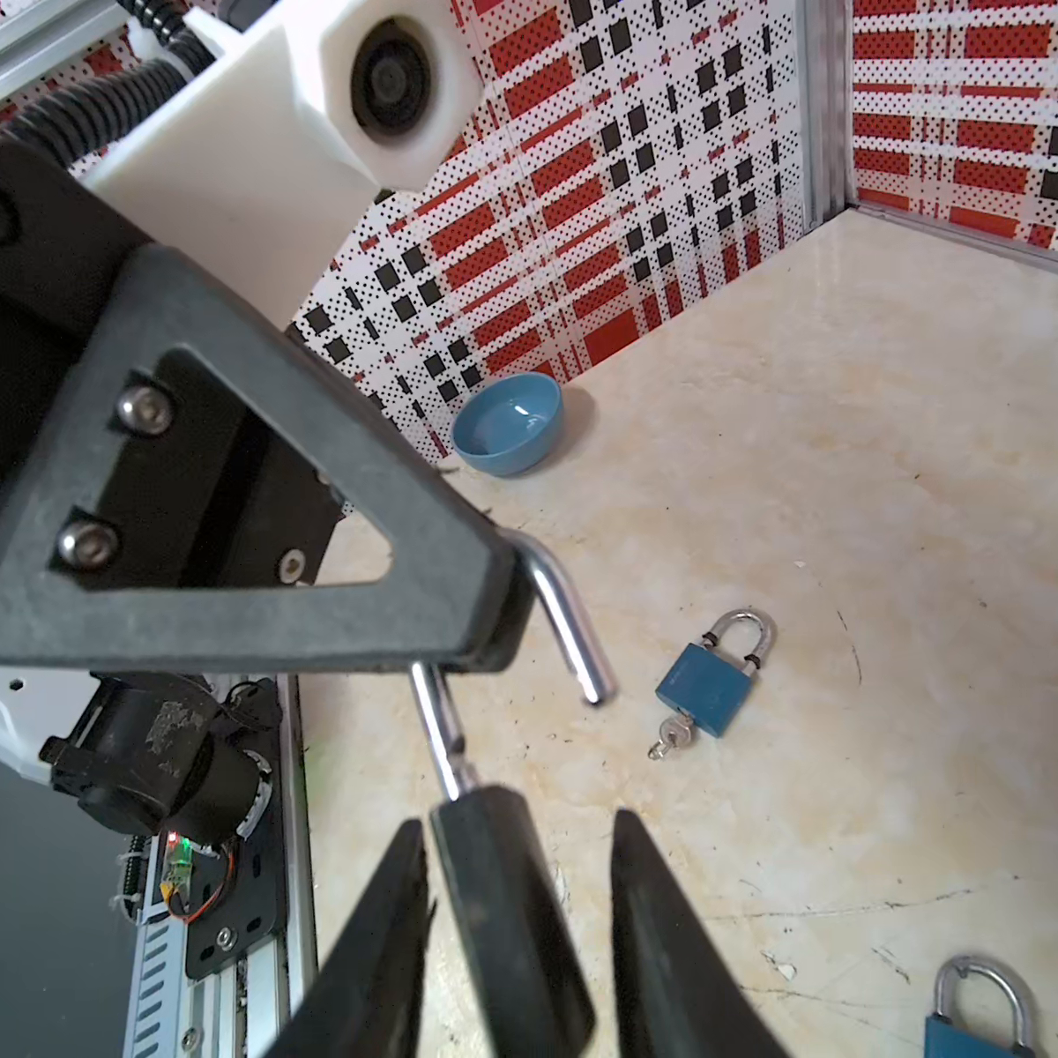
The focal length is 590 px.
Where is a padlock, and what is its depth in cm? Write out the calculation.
Position in the image: (707, 685)
Opposite edges: (660, 758), (753, 609)
Size in the image = √((753 − 660)² + (758 − 609)²) = 176 px
Actual size ≈ 11.2 cm
Depth = focal length × actual size ÷ size in the image = 590 × 11.2 ÷ 176 = 37.5 cm
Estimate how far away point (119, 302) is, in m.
0.094
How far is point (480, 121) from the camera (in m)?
0.543
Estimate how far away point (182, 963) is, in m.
0.391
